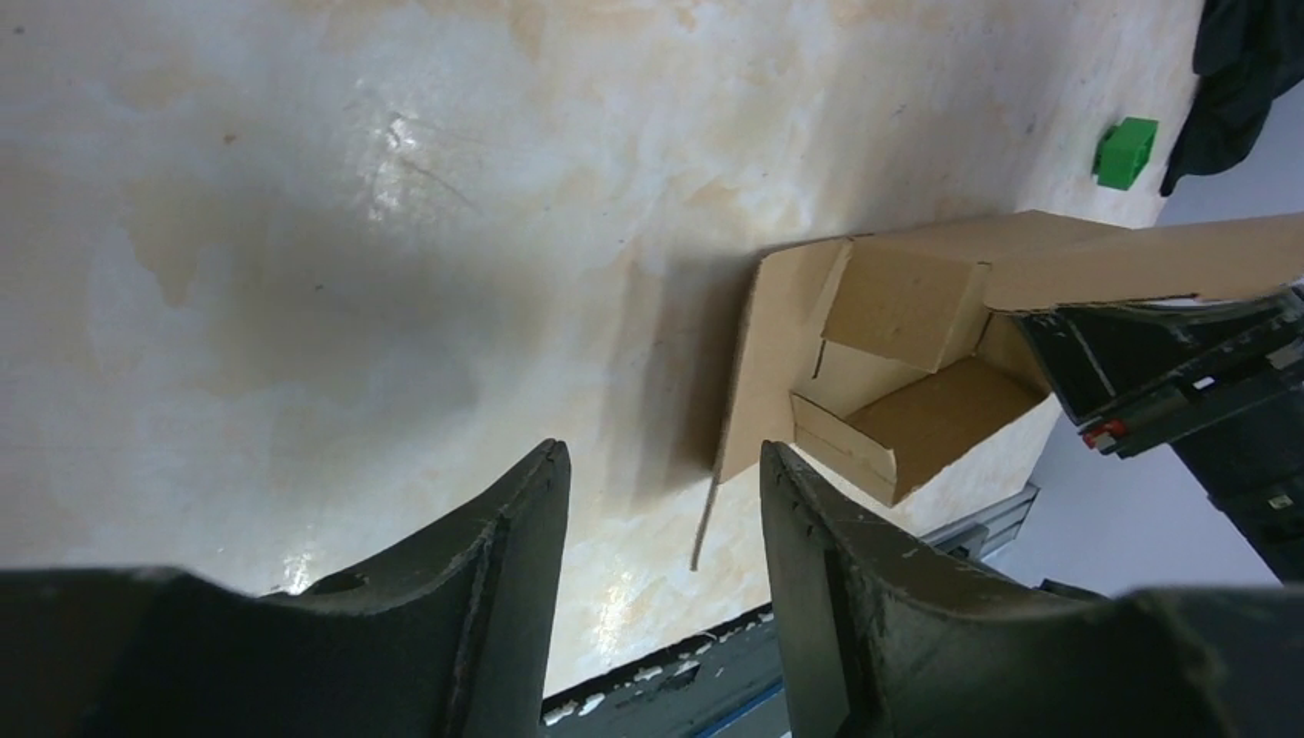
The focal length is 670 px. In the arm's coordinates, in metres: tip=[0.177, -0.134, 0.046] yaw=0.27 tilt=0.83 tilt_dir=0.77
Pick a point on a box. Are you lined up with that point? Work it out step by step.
Box: pixel (889, 377)
Spot straight below the gripper: (558, 389)
Gap right in the image ≈ 0.188 m
Gap up in the image ≈ -0.071 m
Image right, in the arm's axes = (cos(yaw), sin(yaw)) = (cos(0.27), sin(0.27)) = (0.964, 0.267)
Image up, in the arm's axes = (-sin(yaw), cos(yaw)) = (-0.267, 0.964)
Move = gap right * image right + gap up * image up = 0.188 * (0.964, 0.267) + (-0.071) * (-0.267, 0.964) = (0.200, -0.018) m
Goal = tip + move = (0.177, -0.134) + (0.200, -0.018) = (0.377, -0.152) m
Length of the move = sqrt(0.200^2 + (-0.018)^2) = 0.201 m
Lined up (within 0.02 m)? 0.201 >= 0.02, so no
